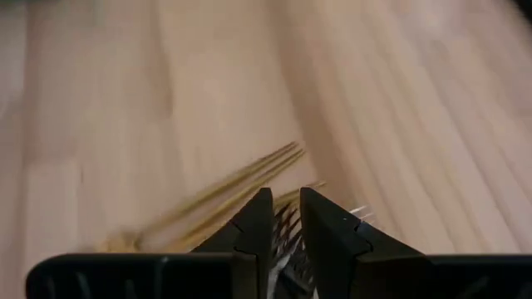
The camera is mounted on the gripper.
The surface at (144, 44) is 0 mm above the work surface.
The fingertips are 120 mm off the work surface.
